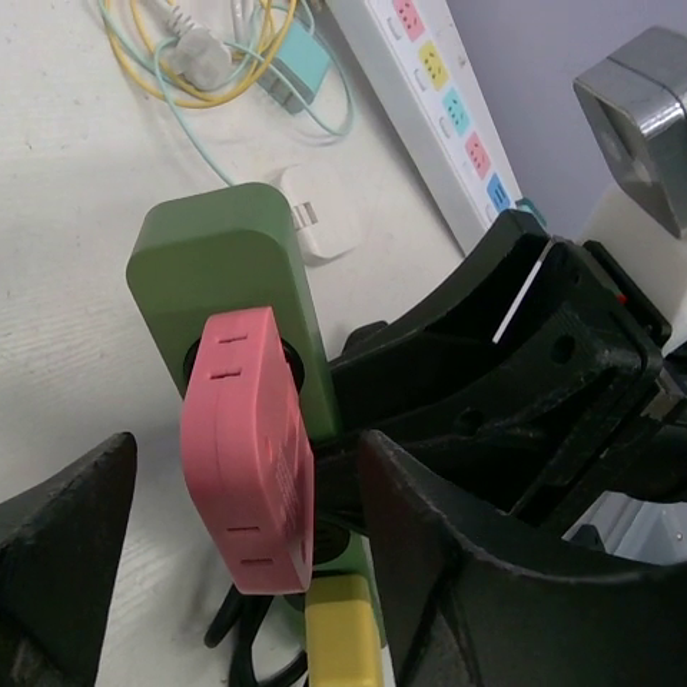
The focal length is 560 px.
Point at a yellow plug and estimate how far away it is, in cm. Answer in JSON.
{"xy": [342, 630], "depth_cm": 21.8}
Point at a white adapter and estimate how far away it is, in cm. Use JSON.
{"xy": [329, 232], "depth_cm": 37.3}
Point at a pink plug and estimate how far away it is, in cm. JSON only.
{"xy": [246, 454], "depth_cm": 11.1}
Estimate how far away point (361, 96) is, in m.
0.448
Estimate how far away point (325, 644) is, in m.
0.216
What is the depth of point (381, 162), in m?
0.448
